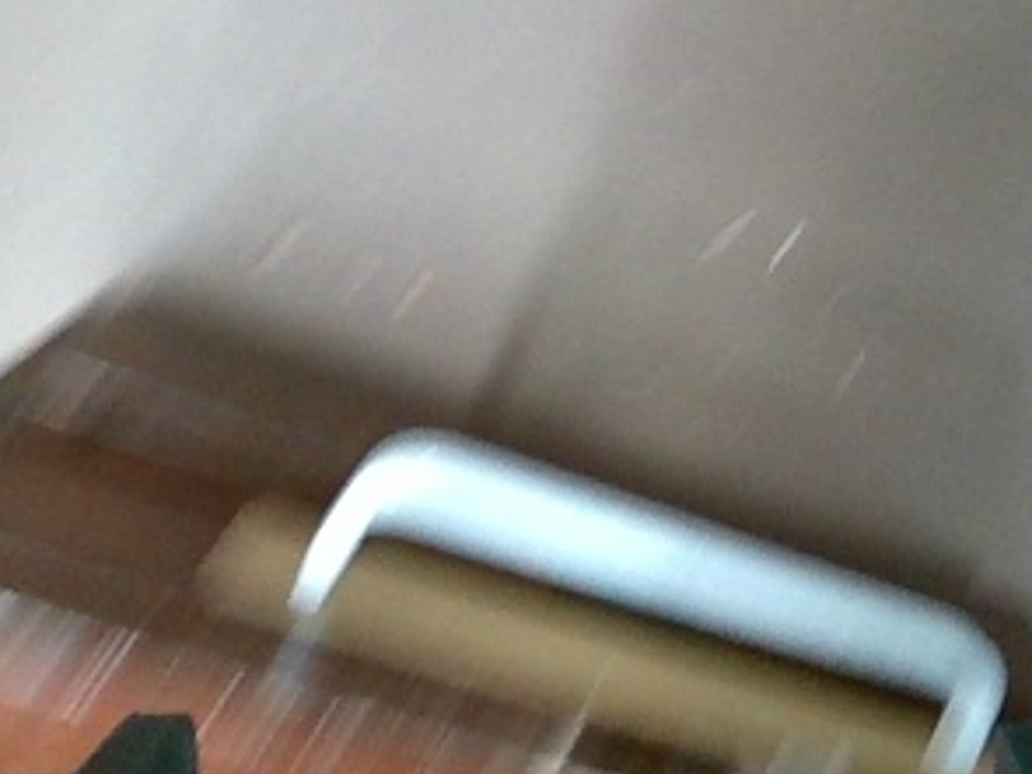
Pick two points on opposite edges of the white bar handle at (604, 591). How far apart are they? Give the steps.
Actual size ≈ 17.0 cm
Edges: (328, 513), (1001, 703)
Apparent size = sqrt((1001 - 328)^2 + (703 - 513)^2) = 699 px
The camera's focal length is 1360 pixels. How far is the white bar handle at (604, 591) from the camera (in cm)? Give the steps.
Distance from the camera = focal length * actual size / apparent size = 1360 * 17.0 / 699 = 33.1 cm
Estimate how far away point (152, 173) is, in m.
0.427
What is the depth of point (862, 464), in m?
0.474
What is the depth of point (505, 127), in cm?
43.6
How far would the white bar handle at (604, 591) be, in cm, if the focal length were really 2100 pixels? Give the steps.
Distance from the camera = focal length * actual size / apparent size = 2100 * 17.0 / 699 = 51.1 cm
